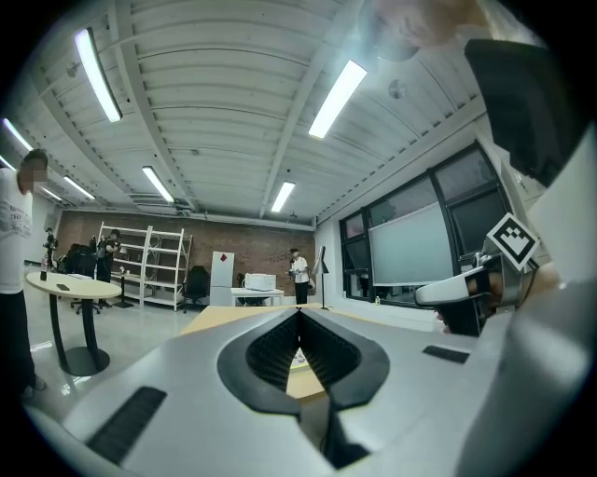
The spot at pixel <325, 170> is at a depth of 2.5 meters.
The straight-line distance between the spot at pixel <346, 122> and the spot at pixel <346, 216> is 2.6 meters.
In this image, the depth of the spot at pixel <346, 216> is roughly 3.8 meters.
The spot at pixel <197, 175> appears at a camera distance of 2.4 meters.
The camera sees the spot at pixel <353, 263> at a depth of 3.5 meters.
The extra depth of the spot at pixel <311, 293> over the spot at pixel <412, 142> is 2.8 meters.
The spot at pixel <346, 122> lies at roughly 1.5 meters from the camera.
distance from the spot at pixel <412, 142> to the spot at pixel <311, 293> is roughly 4.6 meters
